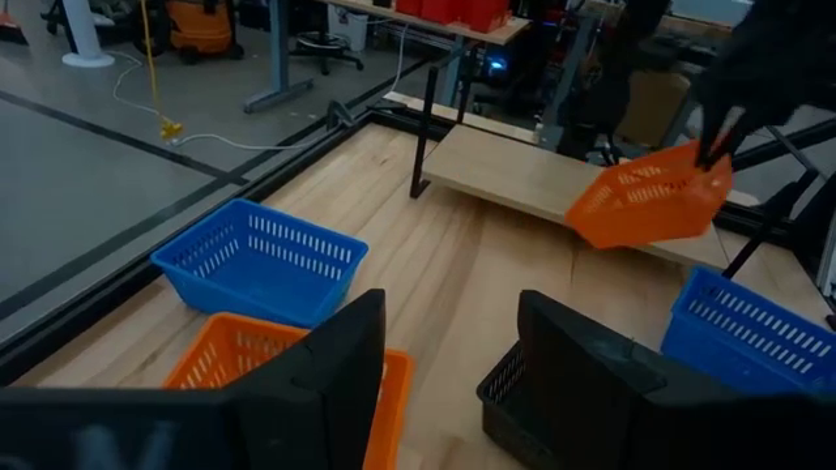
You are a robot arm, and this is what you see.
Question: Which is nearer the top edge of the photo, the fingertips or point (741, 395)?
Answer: the fingertips

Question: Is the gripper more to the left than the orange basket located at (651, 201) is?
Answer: yes

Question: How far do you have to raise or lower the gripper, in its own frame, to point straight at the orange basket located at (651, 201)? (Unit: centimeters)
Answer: 6.1 cm down

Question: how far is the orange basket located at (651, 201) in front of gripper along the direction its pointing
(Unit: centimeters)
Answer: 34.1 cm

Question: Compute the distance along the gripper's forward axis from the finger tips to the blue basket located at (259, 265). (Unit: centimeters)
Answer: 30.4 cm

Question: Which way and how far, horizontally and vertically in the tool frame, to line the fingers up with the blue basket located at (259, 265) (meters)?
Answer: 0.179 m to the left, 0.120 m down

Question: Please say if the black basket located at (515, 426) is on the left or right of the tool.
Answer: right

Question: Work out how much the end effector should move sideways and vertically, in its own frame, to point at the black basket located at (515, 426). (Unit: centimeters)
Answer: 5.5 cm to the right, 16.6 cm down

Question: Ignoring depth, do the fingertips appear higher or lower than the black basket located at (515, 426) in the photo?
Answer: higher

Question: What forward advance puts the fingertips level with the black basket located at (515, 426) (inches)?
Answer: 5.2 in

